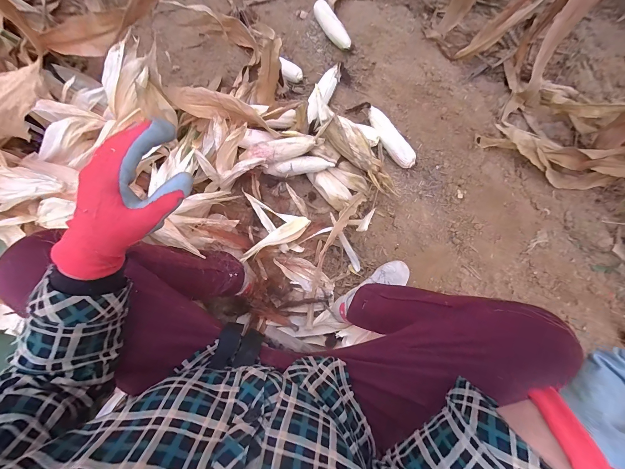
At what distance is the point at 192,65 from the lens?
99.0 cm

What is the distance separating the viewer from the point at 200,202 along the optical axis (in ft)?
2.091

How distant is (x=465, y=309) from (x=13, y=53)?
3.645ft

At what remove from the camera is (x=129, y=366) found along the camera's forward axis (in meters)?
0.396

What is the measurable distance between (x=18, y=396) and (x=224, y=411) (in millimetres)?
194

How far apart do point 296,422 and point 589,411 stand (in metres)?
0.251

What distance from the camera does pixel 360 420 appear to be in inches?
14.97

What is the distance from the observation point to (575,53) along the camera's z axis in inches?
35.98

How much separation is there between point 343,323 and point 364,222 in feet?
0.907

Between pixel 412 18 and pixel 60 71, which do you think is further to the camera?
pixel 412 18

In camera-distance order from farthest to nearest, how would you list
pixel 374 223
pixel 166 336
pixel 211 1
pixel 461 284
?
pixel 211 1
pixel 374 223
pixel 461 284
pixel 166 336

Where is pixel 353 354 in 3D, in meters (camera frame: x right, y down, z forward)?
(0.066, 0.191, 0.423)

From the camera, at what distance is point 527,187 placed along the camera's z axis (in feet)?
2.475

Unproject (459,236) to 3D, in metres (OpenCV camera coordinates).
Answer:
(0.401, 0.004, 0.725)

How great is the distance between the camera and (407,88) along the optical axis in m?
0.782

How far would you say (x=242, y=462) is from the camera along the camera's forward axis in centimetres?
20.8

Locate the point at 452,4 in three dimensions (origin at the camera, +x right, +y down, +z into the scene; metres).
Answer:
(0.446, -0.732, 0.845)

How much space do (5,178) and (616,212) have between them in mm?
1503

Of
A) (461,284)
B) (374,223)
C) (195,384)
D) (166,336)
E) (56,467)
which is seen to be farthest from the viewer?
(374,223)

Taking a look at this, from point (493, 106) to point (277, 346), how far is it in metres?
0.942

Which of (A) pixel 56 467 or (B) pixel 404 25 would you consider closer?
(A) pixel 56 467

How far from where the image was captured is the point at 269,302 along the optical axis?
27.71 inches

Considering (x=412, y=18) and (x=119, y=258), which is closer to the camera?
(x=119, y=258)
